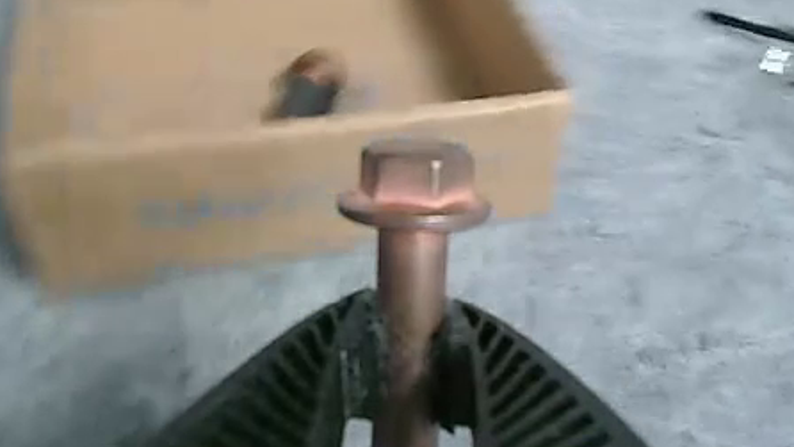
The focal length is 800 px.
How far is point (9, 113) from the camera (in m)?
0.20
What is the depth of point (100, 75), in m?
0.29
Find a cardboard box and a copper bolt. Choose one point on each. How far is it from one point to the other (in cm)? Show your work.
Cardboard box: pixel (137, 177), depth ≈ 20.3 cm
Copper bolt: pixel (408, 203), depth ≈ 11.1 cm
Difference in the image plane ≈ 7.4 cm
Depth difference = 20.3 - 11.1 = 9.2 cm
Total distance = sqrt(difference in the image plane^2 + depth difference^2) = sqrt(7.4^2 + 9.2^2) = 11.8 cm
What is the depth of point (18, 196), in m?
0.20
